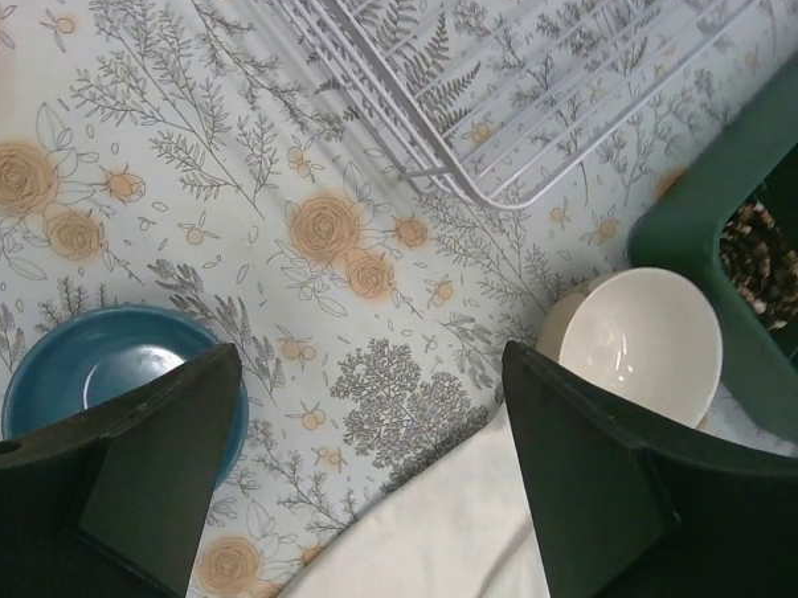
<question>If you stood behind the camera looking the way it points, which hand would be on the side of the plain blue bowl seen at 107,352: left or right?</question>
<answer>left</answer>
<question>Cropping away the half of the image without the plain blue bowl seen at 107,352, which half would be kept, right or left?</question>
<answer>left</answer>
